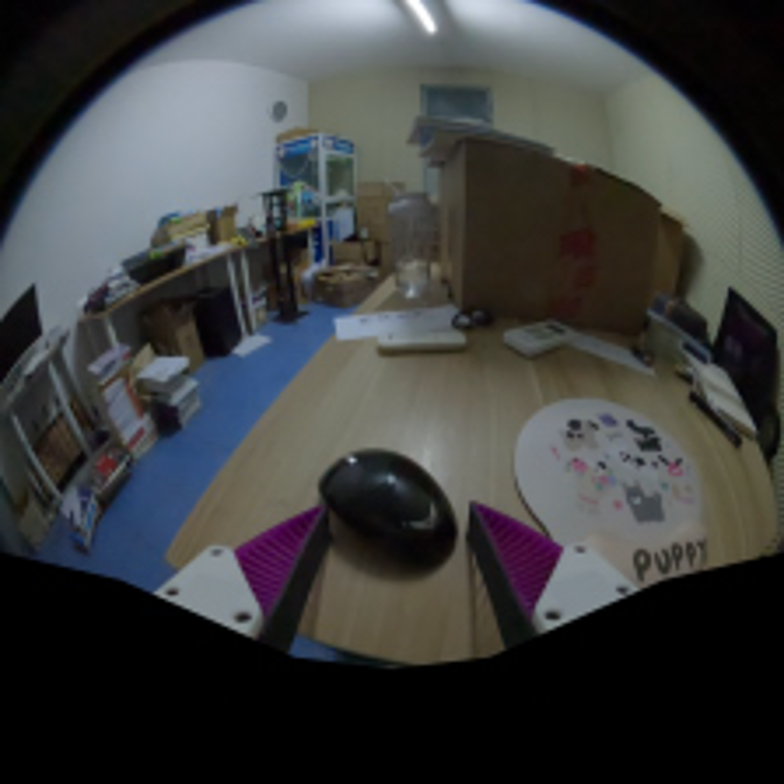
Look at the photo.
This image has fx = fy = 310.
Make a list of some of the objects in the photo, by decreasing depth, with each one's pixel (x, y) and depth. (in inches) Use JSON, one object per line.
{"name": "large cardboard box", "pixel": [355, 253], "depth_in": 118.3}
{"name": "large cardboard box", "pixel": [372, 197], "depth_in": 108.9}
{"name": "white paper sheet", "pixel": [250, 344], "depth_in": 84.1}
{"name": "black speaker", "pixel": [215, 316], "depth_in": 72.4}
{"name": "large cardboard box", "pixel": [169, 327], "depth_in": 62.1}
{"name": "stack of books", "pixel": [173, 393], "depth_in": 50.4}
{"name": "white paper sheet", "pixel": [442, 316], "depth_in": 20.1}
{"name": "large cardboard box", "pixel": [530, 236], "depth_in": 16.6}
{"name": "white keyboard", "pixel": [435, 337], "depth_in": 16.3}
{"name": "white calculator", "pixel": [537, 337], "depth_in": 16.2}
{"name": "round white mouse pad", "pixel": [582, 467], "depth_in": 8.9}

